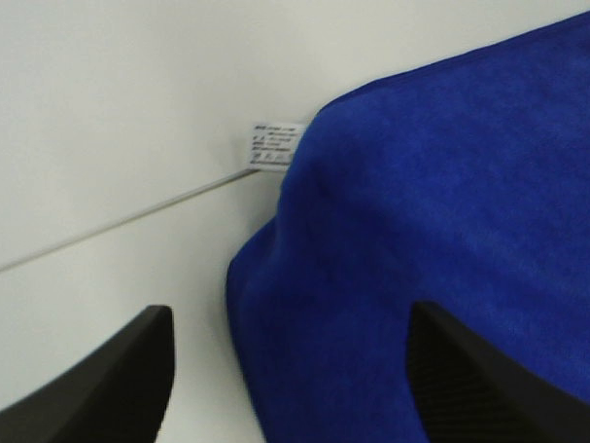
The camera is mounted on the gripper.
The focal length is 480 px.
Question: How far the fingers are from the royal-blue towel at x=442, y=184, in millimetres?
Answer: Roughly 161 mm.

